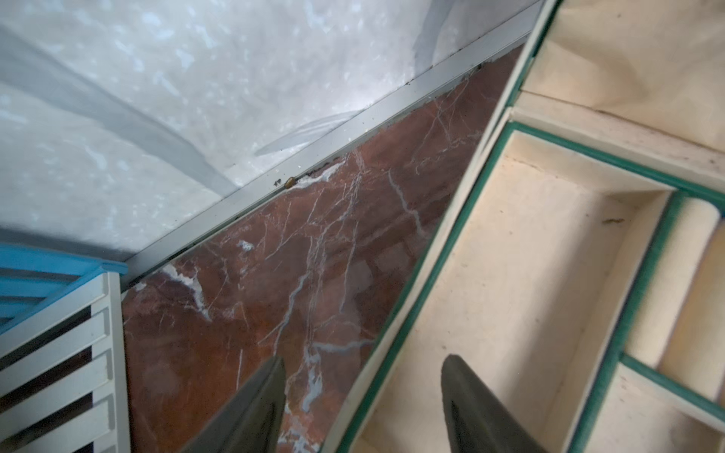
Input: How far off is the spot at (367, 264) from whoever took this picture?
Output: 0.175 m
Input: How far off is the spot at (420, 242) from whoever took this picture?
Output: 0.170 m
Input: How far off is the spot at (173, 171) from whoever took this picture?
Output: 0.198 m
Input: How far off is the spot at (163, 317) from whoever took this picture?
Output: 0.202 m
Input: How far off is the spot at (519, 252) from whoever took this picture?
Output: 0.114 m
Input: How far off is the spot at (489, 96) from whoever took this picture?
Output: 0.185 m
